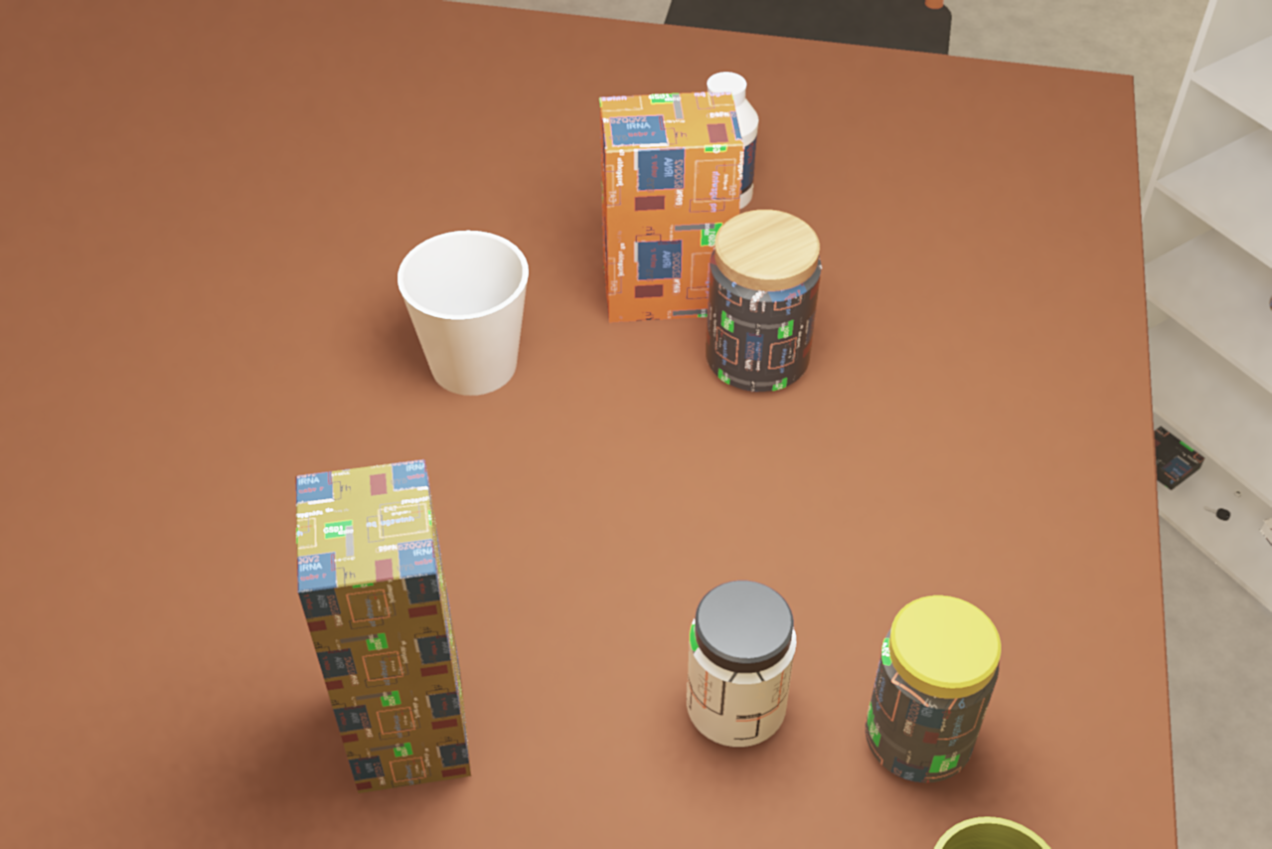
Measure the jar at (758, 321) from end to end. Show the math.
Physical span: about 13.0 cm
Edges: (750, 389), (772, 211)
Span in the image = sqrt((772 - 750)^2 + (389 - 211)^2) = 179 px
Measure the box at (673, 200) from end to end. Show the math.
Physical span: about 17.3 cm
Edges: (671, 95), (676, 318)
Span in the image = sqrt((676 - 671)^2 + (318 - 95)^2) = 223 px
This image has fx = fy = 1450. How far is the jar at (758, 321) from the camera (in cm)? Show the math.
Distance = focal length * physical span / span in the image = 1450 * 13.0 / 179 = 105.3 cm
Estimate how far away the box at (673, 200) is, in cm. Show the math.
Distance = focal length * physical span / span in the image = 1450 * 17.3 / 223 = 112.5 cm
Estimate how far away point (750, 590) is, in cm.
83.3
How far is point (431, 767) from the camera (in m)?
0.84
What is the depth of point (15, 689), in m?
0.90
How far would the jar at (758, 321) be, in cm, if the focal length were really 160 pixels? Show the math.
Distance = focal length * physical span / span in the image = 160 * 13.0 / 179 = 11.6 cm
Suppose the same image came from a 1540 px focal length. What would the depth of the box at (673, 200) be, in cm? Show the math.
Distance = focal length * physical span / span in the image = 1540 * 17.3 / 223 = 119.5 cm
